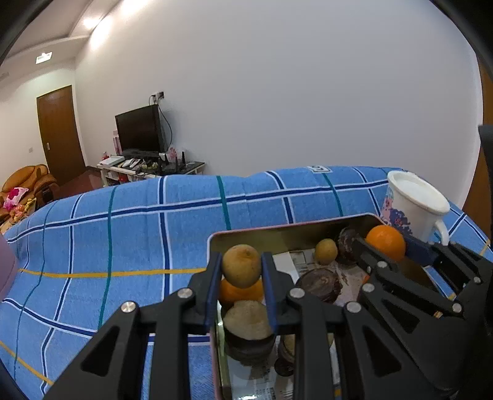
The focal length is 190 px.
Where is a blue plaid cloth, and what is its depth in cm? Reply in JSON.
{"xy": [151, 245], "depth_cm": 20.5}
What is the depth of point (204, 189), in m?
0.23
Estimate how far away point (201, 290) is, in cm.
8.1
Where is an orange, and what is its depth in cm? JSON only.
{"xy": [384, 238], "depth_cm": 11.4}
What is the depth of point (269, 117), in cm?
108.1
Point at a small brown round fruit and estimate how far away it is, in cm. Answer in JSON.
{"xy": [242, 268], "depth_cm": 10.5}
